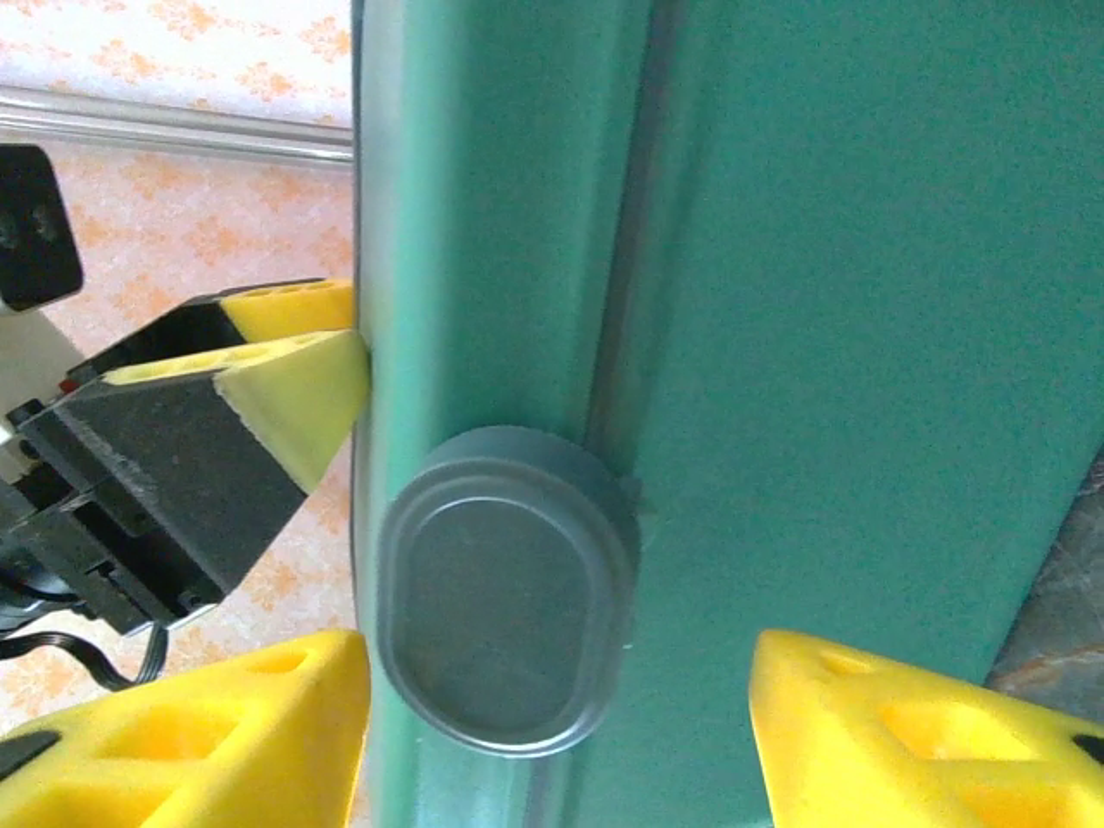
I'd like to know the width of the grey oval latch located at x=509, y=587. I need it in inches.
1.3 inches, roughly.

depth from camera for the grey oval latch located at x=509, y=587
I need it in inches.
About 3.4 inches from the camera.

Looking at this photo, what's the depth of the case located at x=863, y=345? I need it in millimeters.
Estimated at 111 millimeters.

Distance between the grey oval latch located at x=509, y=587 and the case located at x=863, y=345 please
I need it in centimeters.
~7.0 centimeters

